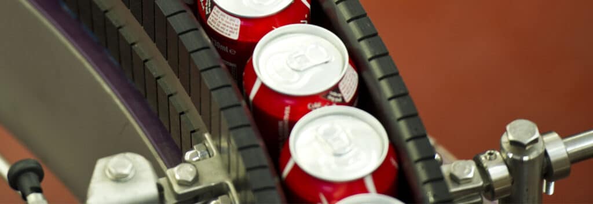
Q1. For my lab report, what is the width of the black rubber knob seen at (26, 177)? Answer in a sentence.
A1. The estimated width of the black rubber knob seen at (26, 177) is 0.021 m.

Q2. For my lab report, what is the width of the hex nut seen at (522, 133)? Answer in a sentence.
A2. The estimated width of the hex nut seen at (522, 133) is 0.019 m.

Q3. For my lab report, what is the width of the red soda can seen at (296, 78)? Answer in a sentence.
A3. The estimated width of the red soda can seen at (296, 78) is 0.066 m.

